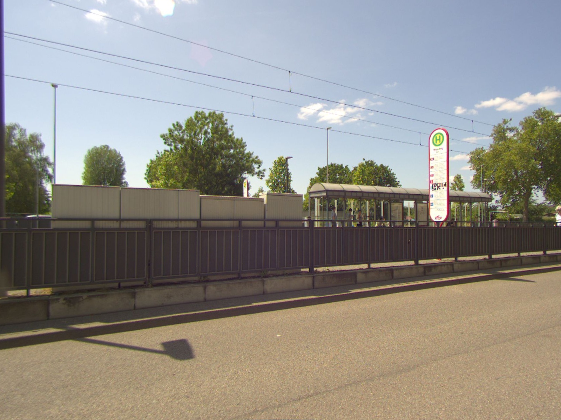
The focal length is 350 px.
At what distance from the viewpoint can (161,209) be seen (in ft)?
16.9

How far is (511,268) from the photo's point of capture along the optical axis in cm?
862

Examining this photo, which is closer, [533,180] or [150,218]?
[150,218]

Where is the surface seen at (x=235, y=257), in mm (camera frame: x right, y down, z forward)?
(-747, 750, 5678)

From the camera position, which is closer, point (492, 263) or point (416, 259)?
point (416, 259)

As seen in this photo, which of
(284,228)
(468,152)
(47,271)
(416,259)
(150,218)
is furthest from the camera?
(468,152)

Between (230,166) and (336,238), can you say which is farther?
(230,166)

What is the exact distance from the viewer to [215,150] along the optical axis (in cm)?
4964

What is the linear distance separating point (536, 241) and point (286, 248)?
8.75m

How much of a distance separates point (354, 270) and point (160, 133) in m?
46.8

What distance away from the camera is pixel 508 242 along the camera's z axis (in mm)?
9633

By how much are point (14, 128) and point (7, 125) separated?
3.13 feet

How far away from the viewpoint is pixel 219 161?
5563 cm

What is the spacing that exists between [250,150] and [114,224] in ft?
168

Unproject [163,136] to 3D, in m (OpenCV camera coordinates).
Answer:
(-16.32, -9.86, 48.08)

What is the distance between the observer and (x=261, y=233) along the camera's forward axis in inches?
232

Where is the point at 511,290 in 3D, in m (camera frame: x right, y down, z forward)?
(4.52, 1.52, 6.72)

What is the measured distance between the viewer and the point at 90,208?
15.5 ft

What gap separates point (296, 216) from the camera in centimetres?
631

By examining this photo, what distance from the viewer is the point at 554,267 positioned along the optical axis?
9.50m

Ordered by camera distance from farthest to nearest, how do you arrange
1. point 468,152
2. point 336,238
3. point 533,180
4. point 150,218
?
point 468,152 > point 533,180 > point 336,238 > point 150,218

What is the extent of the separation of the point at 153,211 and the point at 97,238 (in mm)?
806

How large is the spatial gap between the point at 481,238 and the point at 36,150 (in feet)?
206
